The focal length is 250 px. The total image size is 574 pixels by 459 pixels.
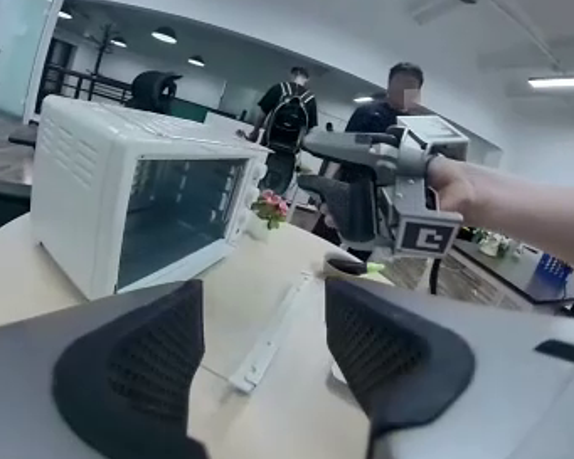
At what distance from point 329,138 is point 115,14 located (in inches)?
199.73

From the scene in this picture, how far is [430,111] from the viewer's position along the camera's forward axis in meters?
3.365

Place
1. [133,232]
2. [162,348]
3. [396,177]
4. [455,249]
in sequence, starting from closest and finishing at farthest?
[162,348] → [396,177] → [133,232] → [455,249]

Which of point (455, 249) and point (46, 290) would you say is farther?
point (455, 249)

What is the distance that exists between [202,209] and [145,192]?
0.170 meters

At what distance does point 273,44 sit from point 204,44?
1485 millimetres

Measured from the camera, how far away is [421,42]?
2.865 metres

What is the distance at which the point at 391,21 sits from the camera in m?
2.669

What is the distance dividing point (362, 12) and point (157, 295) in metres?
4.026

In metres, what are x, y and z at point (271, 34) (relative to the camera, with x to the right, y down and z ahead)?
(-0.170, -2.556, 2.682)

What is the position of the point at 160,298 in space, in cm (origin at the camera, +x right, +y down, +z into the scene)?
(-4.0, 2.4, 7.9)

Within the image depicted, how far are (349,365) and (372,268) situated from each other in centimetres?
58.8

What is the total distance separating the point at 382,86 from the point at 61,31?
223.83 inches

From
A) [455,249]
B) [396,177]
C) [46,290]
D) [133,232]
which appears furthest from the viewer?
[455,249]

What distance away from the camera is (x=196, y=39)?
3.256 meters

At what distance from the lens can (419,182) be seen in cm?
23.5

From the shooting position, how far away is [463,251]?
1.456 meters

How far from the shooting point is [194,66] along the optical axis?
11.604ft

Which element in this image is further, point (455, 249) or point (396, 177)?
point (455, 249)

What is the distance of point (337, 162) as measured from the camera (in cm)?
27.4

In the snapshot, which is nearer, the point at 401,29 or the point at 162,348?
the point at 162,348

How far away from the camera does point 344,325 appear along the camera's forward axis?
0.098m

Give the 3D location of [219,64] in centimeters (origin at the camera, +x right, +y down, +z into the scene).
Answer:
(-113.7, -274.5, 355.2)
